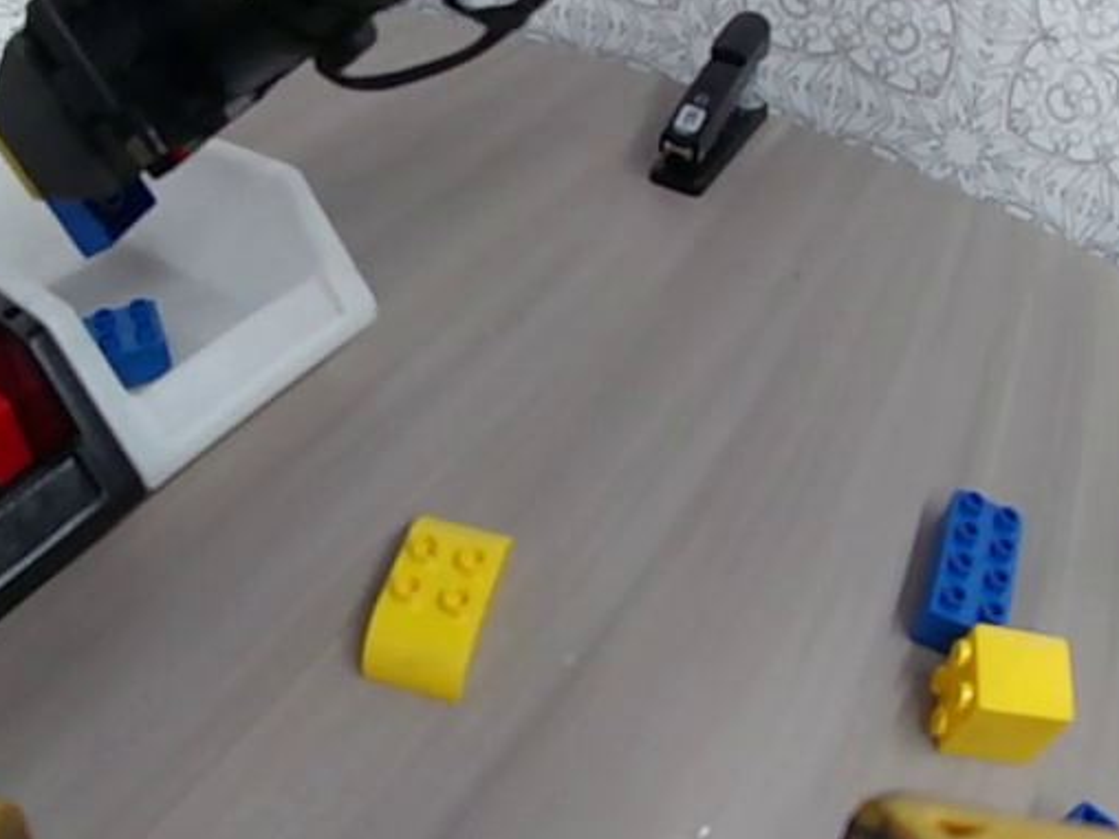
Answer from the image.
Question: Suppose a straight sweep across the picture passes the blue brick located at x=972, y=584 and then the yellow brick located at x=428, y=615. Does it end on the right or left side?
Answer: Left

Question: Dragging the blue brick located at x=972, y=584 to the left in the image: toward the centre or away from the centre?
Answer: Toward the centre

